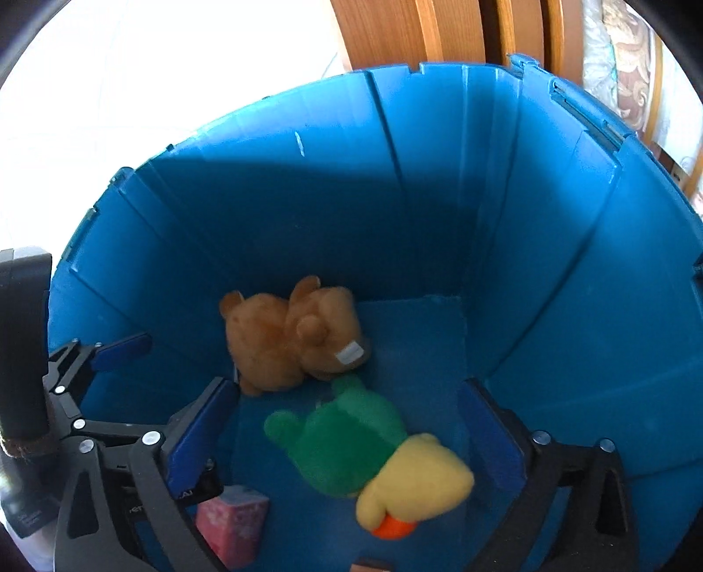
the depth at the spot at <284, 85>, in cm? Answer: 38.0 centimeters.
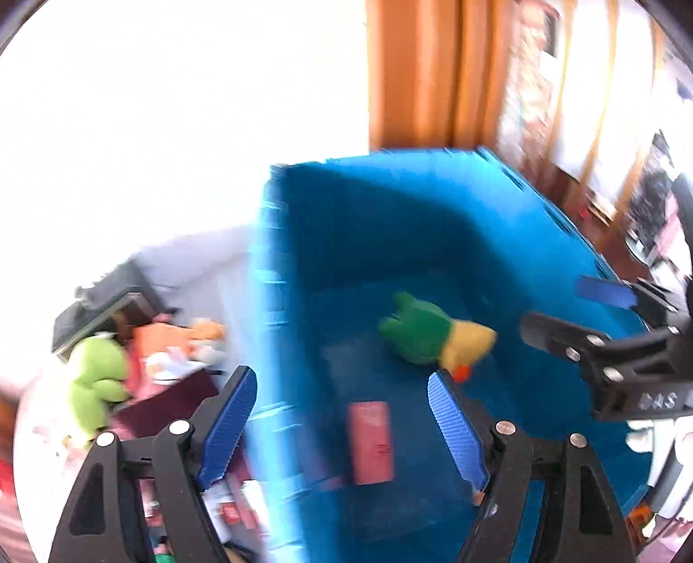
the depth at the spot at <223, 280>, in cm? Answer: 61.9 centimeters.
